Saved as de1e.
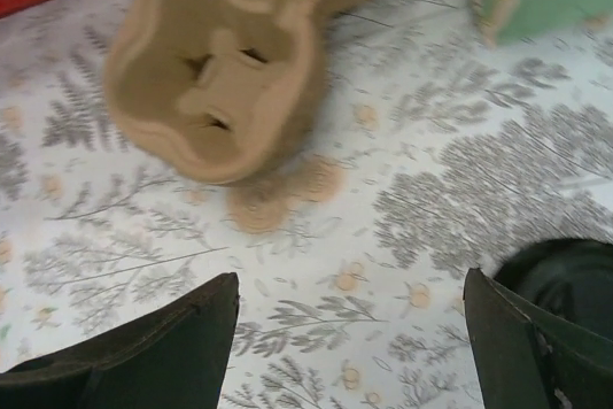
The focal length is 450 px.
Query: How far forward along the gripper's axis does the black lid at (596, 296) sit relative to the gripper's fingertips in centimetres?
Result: 4.8
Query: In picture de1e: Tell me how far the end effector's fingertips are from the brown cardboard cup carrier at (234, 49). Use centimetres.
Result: 18.3
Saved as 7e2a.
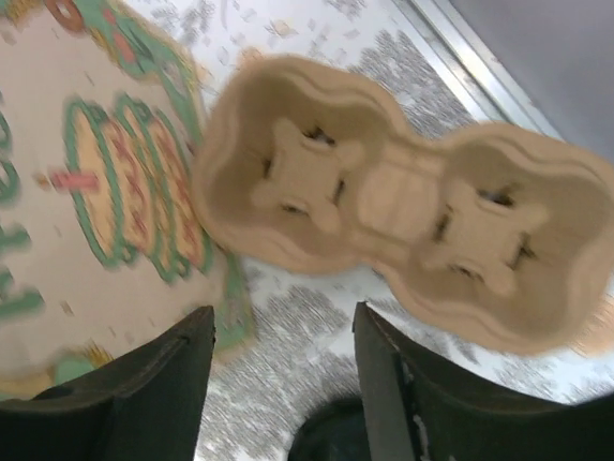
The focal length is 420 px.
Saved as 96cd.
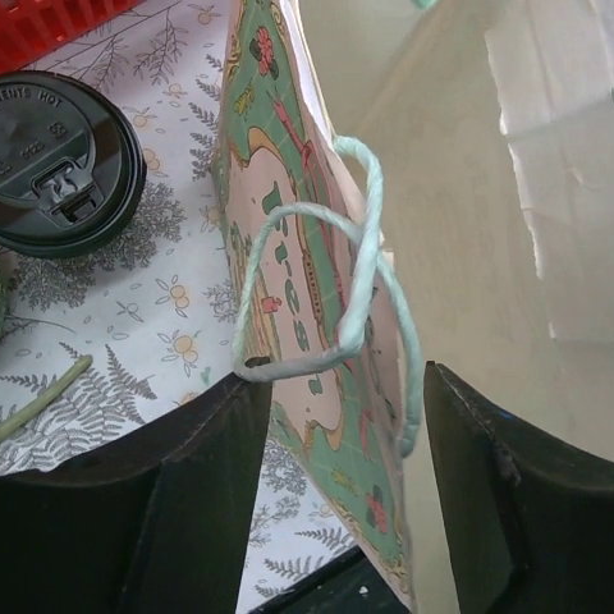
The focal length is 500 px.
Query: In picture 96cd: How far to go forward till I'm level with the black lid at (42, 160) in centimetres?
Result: 12.6
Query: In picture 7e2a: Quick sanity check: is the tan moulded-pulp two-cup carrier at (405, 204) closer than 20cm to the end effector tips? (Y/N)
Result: Y.
